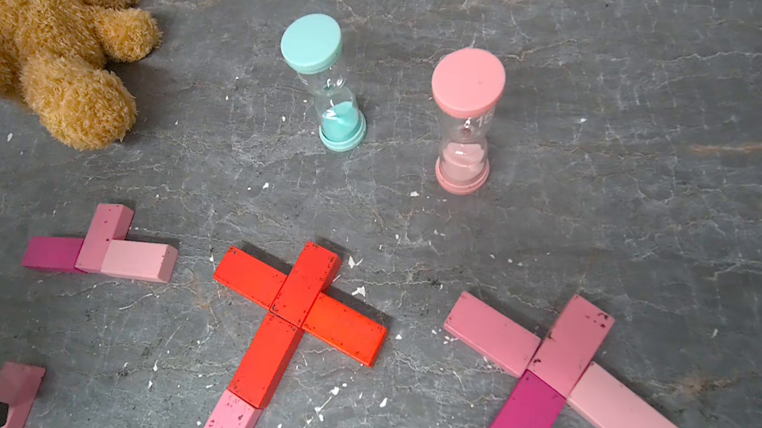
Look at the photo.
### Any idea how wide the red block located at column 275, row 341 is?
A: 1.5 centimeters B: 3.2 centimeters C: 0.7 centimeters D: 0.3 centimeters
B

